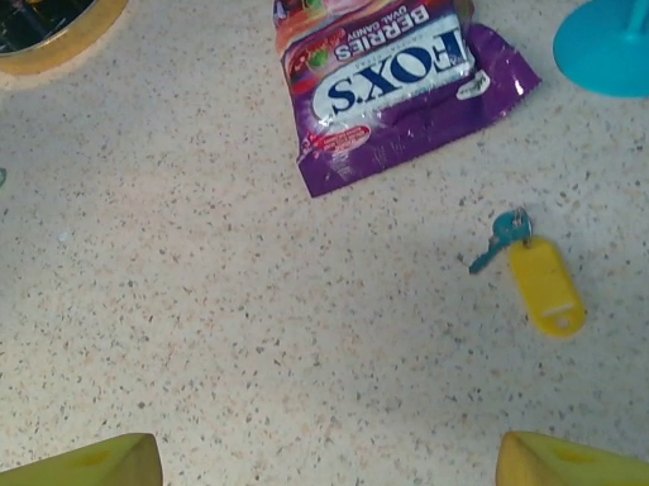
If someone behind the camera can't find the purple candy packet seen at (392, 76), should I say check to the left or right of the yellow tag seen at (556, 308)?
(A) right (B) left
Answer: (B) left
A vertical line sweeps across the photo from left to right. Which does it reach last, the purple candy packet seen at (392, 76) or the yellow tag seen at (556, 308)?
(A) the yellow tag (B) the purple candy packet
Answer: (A) the yellow tag
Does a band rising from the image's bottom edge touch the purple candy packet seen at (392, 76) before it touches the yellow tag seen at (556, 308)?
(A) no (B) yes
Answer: (A) no
